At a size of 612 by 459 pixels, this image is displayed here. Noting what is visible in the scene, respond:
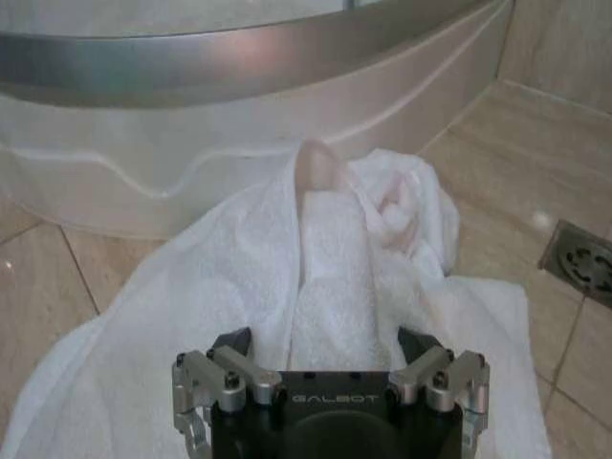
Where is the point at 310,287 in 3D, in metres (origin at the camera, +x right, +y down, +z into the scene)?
(0.000, 0.027, 0.218)

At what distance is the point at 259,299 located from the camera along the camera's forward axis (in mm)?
232

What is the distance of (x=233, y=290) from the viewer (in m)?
0.246

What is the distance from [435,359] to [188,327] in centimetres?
17.9

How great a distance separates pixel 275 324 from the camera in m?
0.216

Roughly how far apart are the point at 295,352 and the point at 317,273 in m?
0.044

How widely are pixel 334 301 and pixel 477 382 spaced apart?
0.294 ft

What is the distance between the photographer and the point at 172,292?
0.261 metres

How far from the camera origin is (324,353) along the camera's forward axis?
19.7 cm

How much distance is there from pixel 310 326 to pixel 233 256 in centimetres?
8.5

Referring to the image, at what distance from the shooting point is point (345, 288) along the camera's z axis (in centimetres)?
20.9

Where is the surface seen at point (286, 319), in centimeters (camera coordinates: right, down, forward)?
(-1.6, 4.3, 21.4)

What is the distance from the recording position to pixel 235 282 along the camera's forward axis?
24.7cm

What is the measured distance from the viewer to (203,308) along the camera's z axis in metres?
0.247

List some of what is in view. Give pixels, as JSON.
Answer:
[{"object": "towel", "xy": [325, 257]}]
